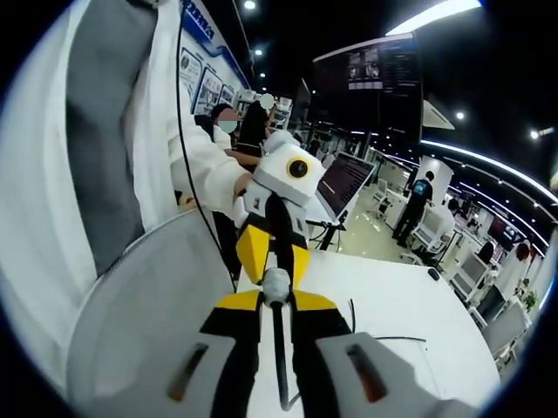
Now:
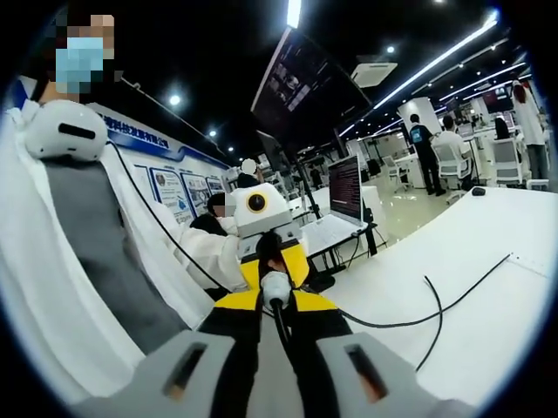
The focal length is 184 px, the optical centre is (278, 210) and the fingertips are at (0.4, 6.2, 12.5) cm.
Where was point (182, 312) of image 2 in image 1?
[144, 206]
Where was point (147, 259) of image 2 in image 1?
[140, 135]
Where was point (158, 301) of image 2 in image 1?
[127, 188]
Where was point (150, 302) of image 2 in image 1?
[119, 186]
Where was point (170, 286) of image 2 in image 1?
[147, 174]
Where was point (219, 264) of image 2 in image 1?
[206, 178]
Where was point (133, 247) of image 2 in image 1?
[132, 114]
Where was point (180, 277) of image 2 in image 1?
[160, 168]
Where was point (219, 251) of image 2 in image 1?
[213, 165]
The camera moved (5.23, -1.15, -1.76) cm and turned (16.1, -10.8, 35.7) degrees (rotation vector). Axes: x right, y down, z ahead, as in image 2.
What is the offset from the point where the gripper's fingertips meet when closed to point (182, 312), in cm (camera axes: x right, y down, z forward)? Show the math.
Same point in image 1: (144, 206)
Lens distortion: too large to triangulate
Depth ≈ 22.5 cm
Right of the camera ≈ -15.0 cm
Down from the camera ≈ 15.9 cm
From the fingertips = (right, down, depth) − fingertips = (-15.0, 15.9, 22.5) − (0.4, 6.2, 12.5) = (-15.4, 9.7, 10.0) cm
Between the fingers? no
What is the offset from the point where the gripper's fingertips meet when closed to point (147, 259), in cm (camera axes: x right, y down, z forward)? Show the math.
Same point in image 1: (140, 135)
Lens distortion: too large to triangulate
Depth ≈ 22.6 cm
Right of the camera ≈ -20.5 cm
Down from the camera ≈ 7.7 cm
From the fingertips = (right, down, depth) − fingertips = (-20.5, 7.7, 22.6) − (0.4, 6.2, 12.5) = (-20.9, 1.5, 10.1) cm
Between the fingers? no
